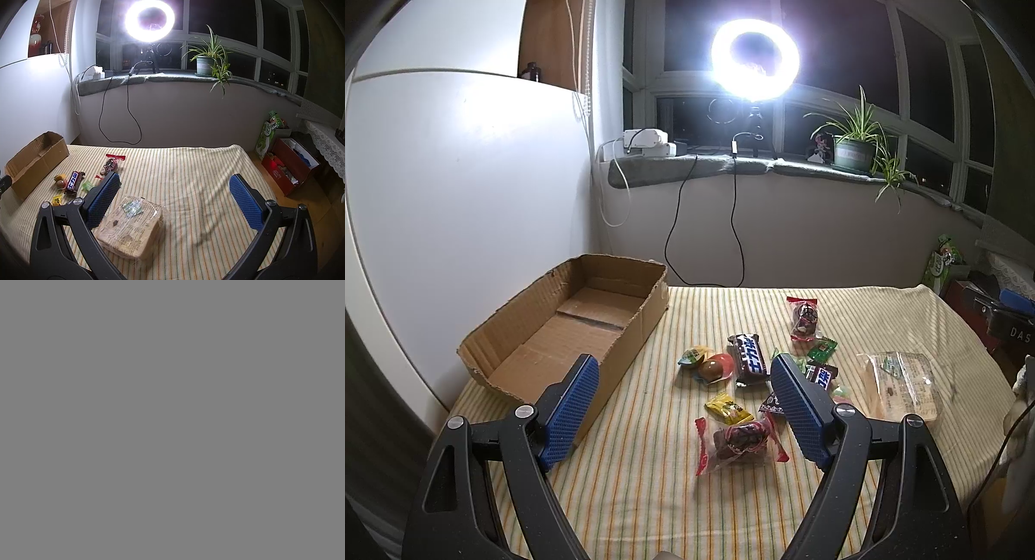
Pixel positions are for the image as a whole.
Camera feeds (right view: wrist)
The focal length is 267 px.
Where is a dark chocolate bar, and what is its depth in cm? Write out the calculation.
Pixel: (749, 360)
Endpoints: (734, 362), (763, 356)
Span in the image = √((763 − 734)² + (362 − 356)²) = 30 px
Actual span ≈ 3.2 cm
Depth = focal length × actual span / span in the image = 267 × 3.2 / 30 = 28.5 cm
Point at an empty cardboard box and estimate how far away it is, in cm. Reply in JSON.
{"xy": [569, 332], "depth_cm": 32.8}
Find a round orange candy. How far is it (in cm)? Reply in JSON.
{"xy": [714, 369], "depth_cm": 27.0}
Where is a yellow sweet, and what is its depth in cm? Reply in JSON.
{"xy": [729, 409], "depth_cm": 22.9}
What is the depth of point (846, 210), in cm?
64.5
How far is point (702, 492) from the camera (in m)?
0.162
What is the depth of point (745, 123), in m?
1.227
